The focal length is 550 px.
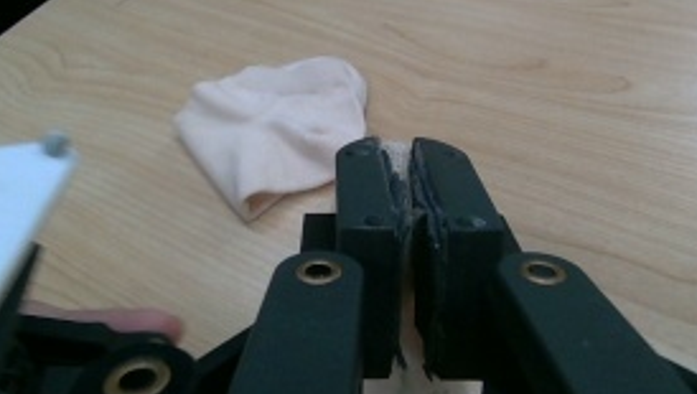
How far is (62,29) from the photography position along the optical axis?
0.399 metres

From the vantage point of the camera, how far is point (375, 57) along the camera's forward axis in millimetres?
311

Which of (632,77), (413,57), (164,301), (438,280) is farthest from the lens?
(413,57)

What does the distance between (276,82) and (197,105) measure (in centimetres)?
4.3

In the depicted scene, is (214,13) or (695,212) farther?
(214,13)

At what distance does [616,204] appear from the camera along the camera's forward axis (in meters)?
0.226

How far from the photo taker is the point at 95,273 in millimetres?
259

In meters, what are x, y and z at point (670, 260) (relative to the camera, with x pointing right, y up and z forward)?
(0.121, -0.024, 0.208)

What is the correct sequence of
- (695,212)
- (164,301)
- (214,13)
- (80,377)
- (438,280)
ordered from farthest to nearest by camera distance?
(214,13) → (164,301) → (695,212) → (438,280) → (80,377)

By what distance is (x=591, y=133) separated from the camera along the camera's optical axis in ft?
0.818

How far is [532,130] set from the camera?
25.7 cm

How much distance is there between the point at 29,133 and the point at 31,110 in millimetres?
22

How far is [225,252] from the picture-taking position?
0.824 ft

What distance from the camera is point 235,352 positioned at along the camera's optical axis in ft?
0.231

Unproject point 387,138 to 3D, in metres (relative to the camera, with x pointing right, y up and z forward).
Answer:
(0.019, 0.029, 0.272)

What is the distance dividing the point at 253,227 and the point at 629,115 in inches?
7.13

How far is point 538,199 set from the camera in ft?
0.771

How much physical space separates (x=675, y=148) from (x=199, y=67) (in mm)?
261

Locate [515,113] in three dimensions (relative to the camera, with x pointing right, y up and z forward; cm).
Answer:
(8.1, 4.1, 26.6)

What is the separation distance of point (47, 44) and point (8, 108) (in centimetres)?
6.5

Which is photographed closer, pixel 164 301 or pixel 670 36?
pixel 164 301

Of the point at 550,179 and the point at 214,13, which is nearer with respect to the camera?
the point at 550,179

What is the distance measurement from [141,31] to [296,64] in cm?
14.5
